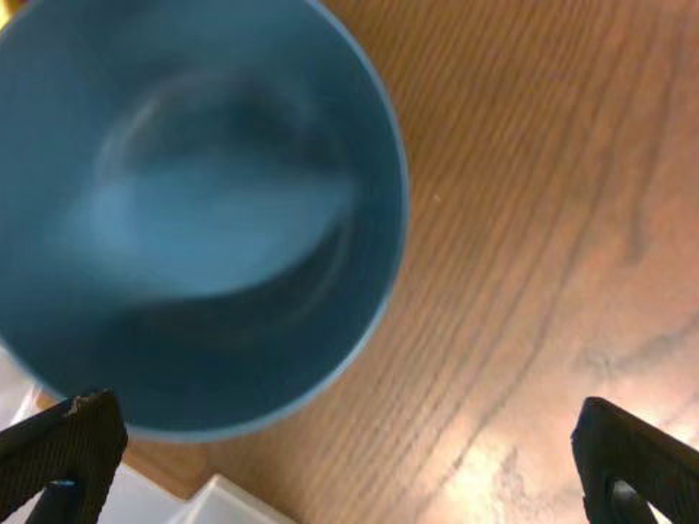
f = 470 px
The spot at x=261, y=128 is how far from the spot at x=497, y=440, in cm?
Approximately 18.0cm.
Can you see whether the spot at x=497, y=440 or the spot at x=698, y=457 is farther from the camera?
The spot at x=497, y=440.
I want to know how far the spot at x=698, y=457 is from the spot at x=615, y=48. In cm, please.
Approximately 18.5cm.
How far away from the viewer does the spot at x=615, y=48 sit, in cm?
Approximately 19.8cm.
